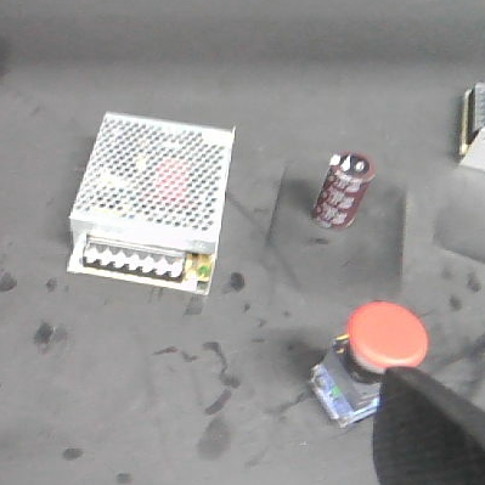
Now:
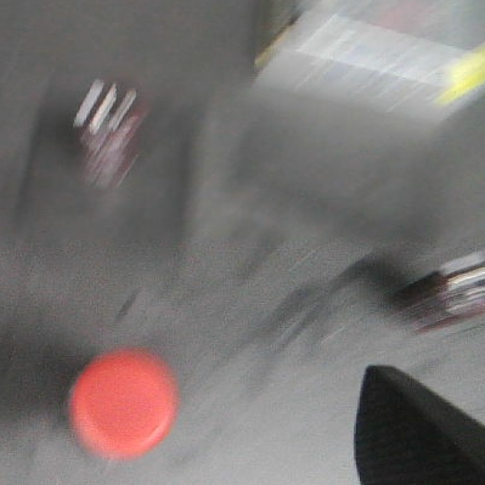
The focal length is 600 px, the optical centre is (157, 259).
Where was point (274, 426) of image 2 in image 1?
out of view
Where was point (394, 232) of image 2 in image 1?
out of view
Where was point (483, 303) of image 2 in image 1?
out of view
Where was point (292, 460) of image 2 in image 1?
out of view
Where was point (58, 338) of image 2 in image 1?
[301, 331]
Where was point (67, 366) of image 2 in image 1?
[309, 352]
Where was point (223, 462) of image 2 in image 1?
hidden
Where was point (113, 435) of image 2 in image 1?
[380, 355]
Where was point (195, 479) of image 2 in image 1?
hidden
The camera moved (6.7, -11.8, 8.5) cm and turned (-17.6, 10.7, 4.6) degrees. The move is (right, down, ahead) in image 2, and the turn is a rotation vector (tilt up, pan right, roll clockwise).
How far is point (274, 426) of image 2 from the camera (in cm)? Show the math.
Match in image 1: out of view, so can't triangulate
Estimated depth ≈ 30.6 cm
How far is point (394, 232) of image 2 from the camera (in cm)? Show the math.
Match in image 1: out of view, so can't triangulate
Estimated depth ≈ 35.6 cm
